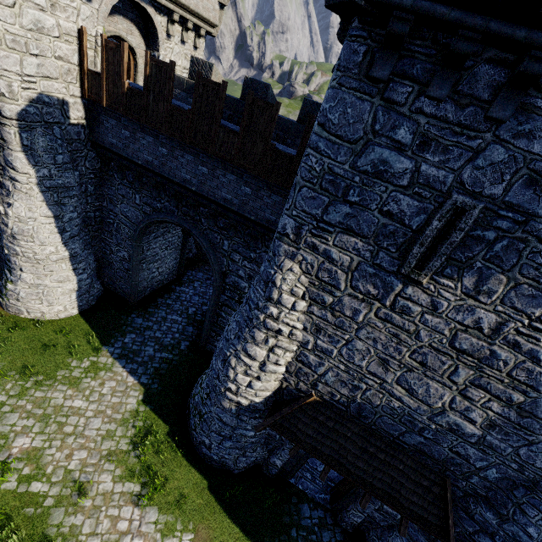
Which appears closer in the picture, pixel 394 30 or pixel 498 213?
pixel 394 30

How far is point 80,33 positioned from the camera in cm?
959

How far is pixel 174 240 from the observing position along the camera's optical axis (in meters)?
16.7

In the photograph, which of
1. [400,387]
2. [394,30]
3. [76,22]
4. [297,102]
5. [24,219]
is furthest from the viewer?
[297,102]

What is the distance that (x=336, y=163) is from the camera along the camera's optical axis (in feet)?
18.5

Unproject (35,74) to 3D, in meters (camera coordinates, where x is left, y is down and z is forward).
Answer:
(7.93, -6.62, 9.15)

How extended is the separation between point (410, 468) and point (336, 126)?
9237mm

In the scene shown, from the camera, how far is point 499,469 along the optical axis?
22.9ft

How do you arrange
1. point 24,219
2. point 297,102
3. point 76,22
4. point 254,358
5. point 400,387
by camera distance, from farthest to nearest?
point 297,102, point 24,219, point 76,22, point 254,358, point 400,387

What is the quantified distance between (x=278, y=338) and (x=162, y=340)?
9.22 meters

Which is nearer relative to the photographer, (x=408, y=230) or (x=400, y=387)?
(x=408, y=230)

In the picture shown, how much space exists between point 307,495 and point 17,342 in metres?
14.1

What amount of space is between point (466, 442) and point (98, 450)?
11.9 meters

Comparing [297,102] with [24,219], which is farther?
[297,102]

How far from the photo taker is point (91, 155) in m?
12.1

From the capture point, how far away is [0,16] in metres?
7.88

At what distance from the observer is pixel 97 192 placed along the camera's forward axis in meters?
13.3

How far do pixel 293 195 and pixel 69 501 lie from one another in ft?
38.4

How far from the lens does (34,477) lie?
348 inches

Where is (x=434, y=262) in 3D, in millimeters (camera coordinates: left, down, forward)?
(-3352, -182, 5543)

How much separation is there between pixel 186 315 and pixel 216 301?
4.59m

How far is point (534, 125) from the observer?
429cm

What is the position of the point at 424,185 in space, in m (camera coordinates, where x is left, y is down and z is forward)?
(-2.94, -1.64, 5.18)
